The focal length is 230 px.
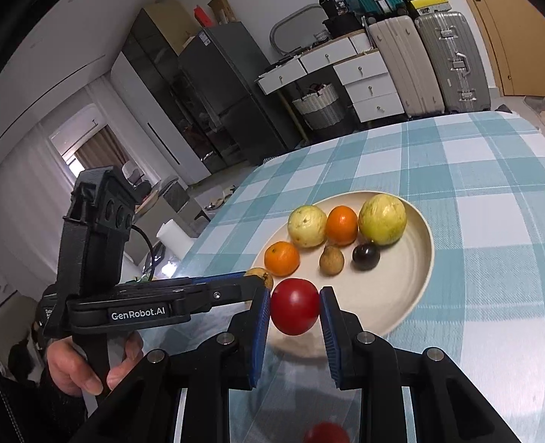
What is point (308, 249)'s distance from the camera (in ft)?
0.89

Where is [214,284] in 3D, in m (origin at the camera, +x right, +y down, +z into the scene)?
(-0.040, 0.043, 0.152)

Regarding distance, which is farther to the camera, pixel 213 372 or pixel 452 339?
pixel 452 339

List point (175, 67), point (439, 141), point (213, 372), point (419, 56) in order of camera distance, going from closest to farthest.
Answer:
point (213, 372) < point (439, 141) < point (419, 56) < point (175, 67)

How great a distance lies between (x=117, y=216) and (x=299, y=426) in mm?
210

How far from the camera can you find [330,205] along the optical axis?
11.20 inches

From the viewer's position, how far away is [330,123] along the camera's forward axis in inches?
69.78

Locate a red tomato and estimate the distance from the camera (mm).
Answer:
(295,310), 110 mm

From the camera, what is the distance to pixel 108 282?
0.428ft

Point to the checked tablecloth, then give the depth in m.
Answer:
(490, 240), 0.139 m

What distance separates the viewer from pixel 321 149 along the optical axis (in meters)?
0.51

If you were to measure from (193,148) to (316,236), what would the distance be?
10.343ft

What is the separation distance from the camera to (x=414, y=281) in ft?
0.52

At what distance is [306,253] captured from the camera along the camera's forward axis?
0.880 ft

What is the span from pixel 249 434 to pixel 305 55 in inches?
80.12

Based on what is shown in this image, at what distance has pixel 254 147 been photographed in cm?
236.8

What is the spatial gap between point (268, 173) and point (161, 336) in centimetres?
43.8

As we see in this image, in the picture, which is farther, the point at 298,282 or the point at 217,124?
the point at 217,124

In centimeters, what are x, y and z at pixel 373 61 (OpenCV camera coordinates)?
(68.0, -116.5, 126.1)
